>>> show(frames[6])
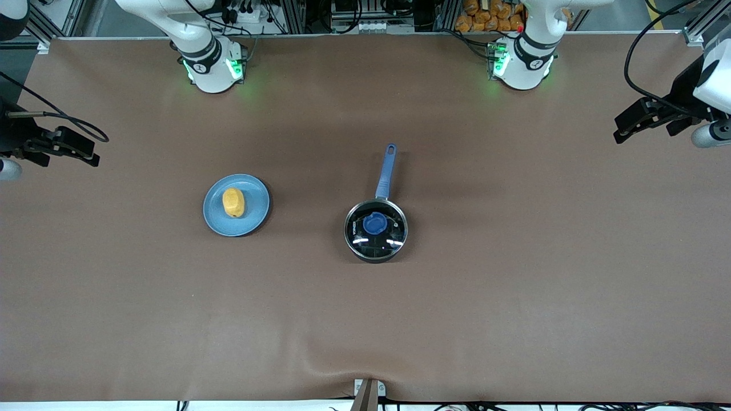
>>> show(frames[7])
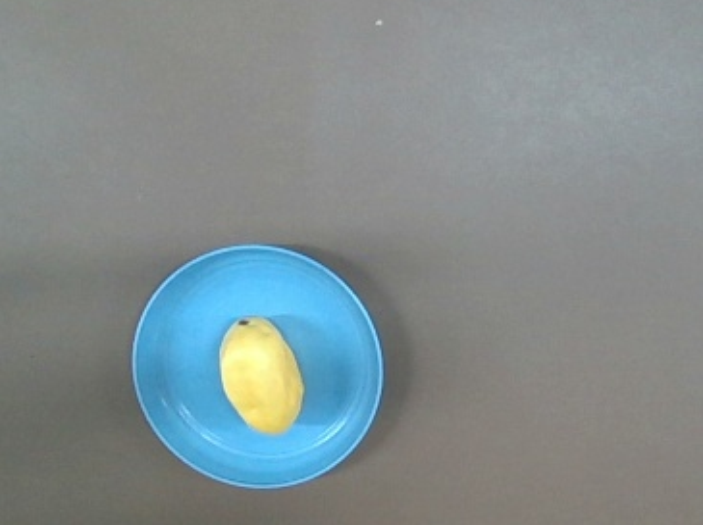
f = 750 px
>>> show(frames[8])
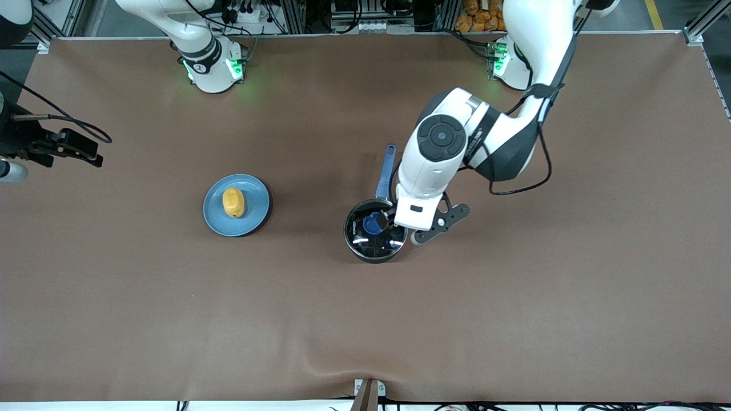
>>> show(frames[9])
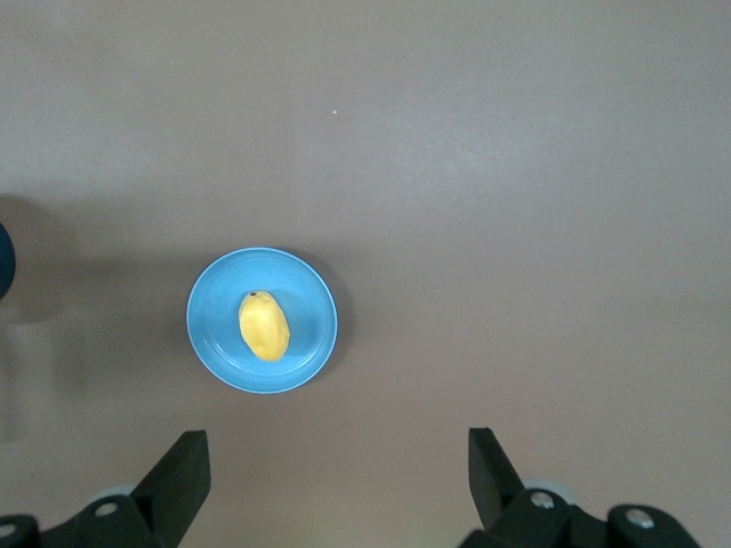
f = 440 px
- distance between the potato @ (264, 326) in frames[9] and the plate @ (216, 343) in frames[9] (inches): 4
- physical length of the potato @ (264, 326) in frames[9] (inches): 3
